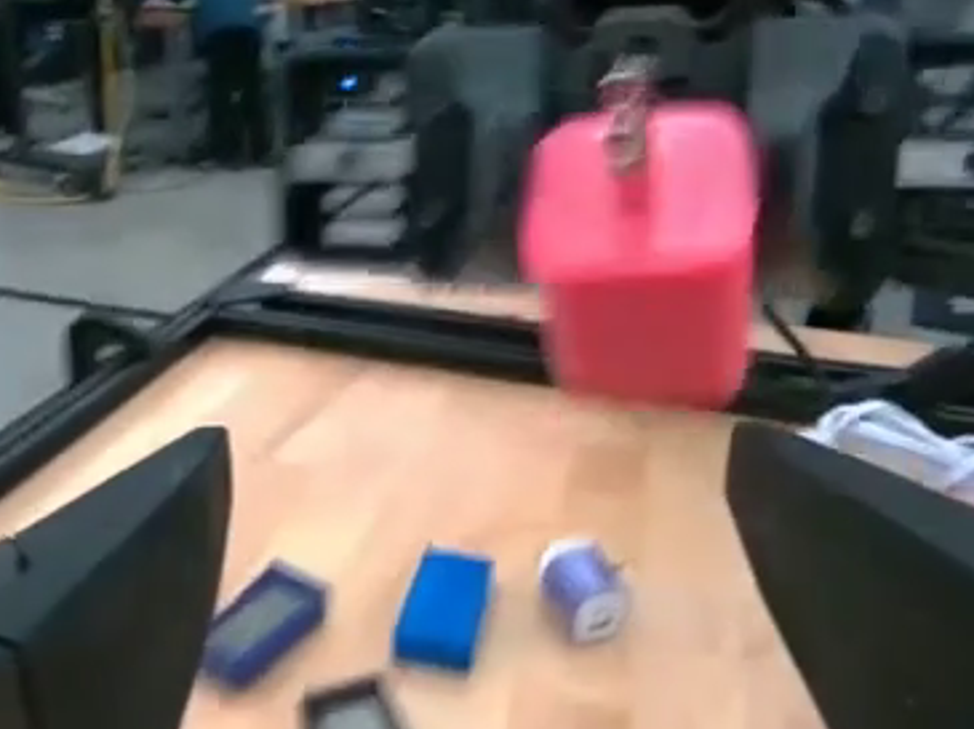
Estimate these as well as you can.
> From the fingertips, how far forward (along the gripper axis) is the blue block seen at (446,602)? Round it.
22 cm
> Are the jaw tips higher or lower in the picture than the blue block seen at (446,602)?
higher
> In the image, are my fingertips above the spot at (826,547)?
yes
